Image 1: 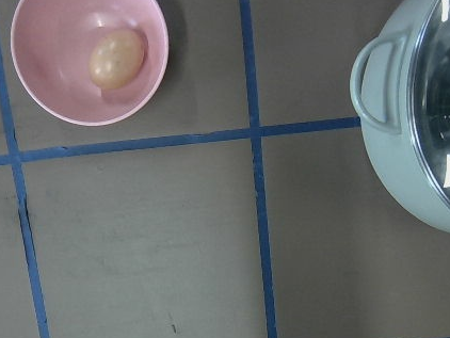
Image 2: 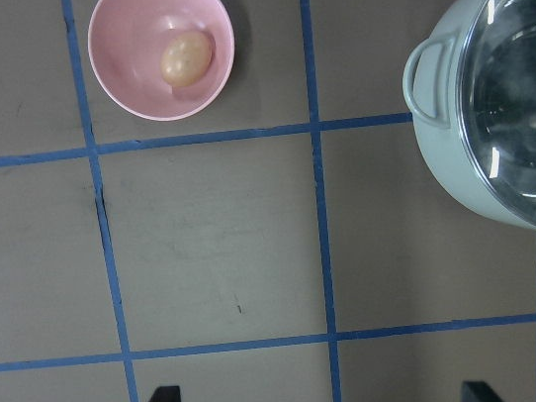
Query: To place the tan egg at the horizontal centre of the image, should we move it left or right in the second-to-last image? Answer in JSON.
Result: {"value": "right"}
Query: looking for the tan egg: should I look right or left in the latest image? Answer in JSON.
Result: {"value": "left"}
